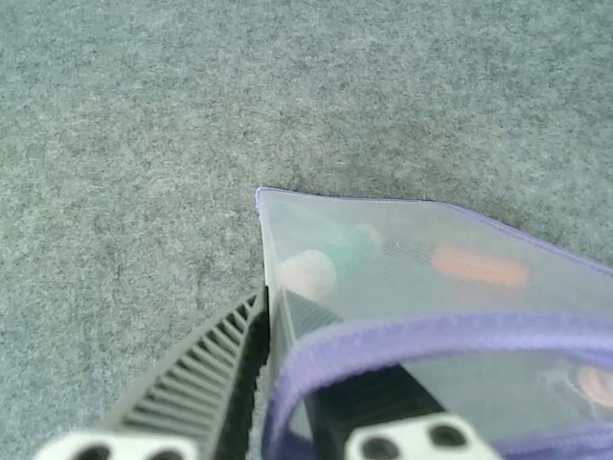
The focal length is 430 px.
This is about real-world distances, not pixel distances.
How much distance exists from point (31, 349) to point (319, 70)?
0.264 metres

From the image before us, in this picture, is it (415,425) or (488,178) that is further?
(488,178)

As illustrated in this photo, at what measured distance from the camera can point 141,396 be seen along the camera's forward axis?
89 mm

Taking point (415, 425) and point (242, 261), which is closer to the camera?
point (415, 425)

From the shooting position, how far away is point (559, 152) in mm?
302

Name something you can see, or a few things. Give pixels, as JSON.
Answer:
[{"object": "pouch", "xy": [402, 278]}]

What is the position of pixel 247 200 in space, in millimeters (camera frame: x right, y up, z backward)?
(-38, 19, -289)

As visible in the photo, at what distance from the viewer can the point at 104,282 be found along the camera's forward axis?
273 millimetres

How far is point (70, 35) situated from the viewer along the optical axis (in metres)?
0.321

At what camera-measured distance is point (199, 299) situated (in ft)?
0.890

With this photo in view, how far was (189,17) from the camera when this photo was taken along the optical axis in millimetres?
327

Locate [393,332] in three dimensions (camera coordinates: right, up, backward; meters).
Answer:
(0.020, -0.023, -0.098)

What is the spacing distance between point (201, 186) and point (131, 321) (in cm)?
9.6

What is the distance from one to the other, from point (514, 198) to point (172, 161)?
0.765 ft

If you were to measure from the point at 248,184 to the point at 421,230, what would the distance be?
0.385 ft

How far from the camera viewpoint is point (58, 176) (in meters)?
0.291

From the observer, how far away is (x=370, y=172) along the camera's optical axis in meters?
0.296

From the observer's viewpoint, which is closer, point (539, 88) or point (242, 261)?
point (242, 261)
